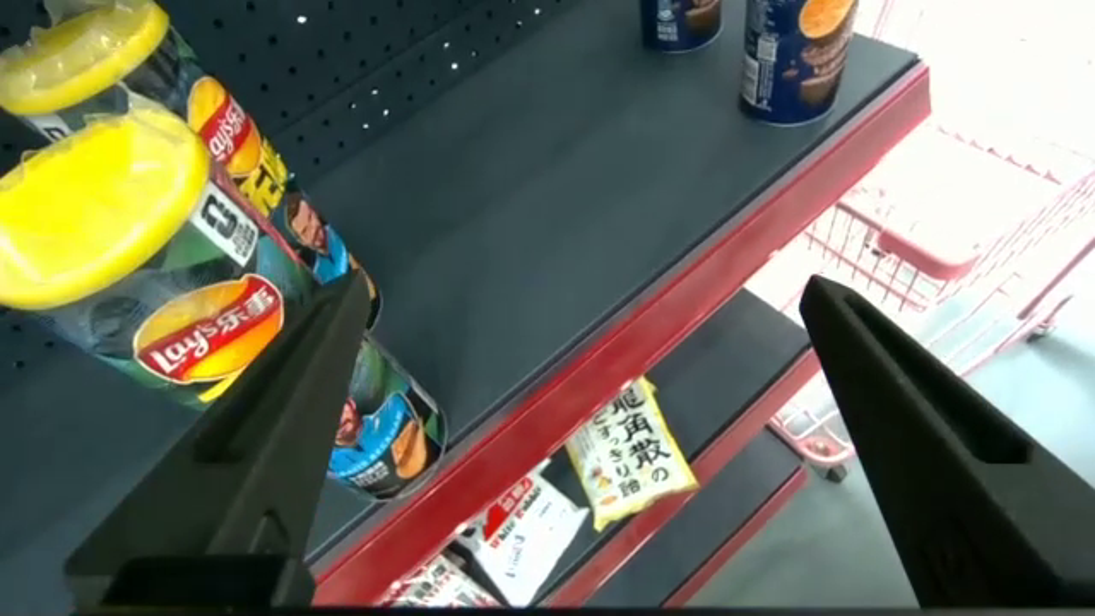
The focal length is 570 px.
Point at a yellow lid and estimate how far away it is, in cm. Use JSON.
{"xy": [100, 195], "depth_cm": 14.8}
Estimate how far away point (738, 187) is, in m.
0.372
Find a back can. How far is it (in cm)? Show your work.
Location: (799, 33)
Edges: (745, 57), (844, 64)
Size in pixels = √((844 - 745)² + (64 - 57)²) = 99 px
Actual size ≈ 6.1 cm
Depth = focal length · actual size / size in pixels = 570 · 6.1 / 99 = 35.1 cm
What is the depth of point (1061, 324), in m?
1.131
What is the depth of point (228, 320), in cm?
18.5
